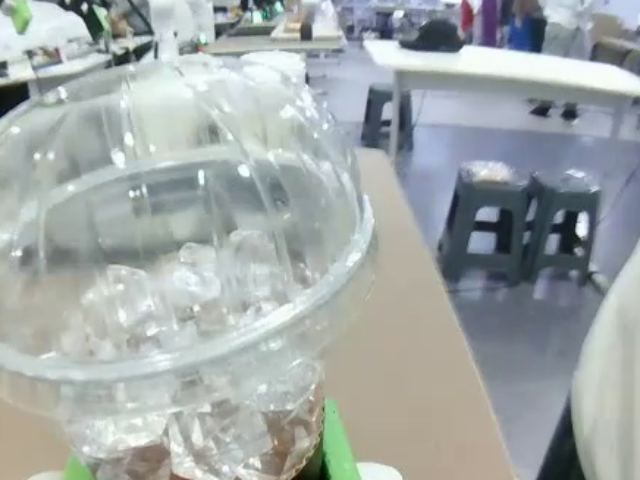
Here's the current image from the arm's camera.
A straight line from the iced cup @ <166, 270> to the point at <269, 28> would be 2.71 m long.
The depth of the point at <498, 121> exceeds that of the iced cup @ <166, 270> by 4.29 m.
The 3D distance between the point at <504, 107> and the point at <477, 259> comes to 3.17 m.
